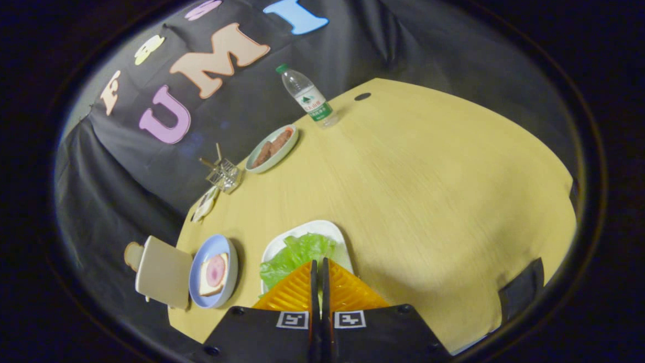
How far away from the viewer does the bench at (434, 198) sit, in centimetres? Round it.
19 cm
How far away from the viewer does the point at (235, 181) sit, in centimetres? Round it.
54 cm
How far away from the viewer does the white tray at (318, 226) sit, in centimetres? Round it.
24 cm
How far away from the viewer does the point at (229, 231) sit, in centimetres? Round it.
39 cm
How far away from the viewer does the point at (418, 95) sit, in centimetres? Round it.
37 cm
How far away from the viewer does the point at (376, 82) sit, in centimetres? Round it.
56 cm
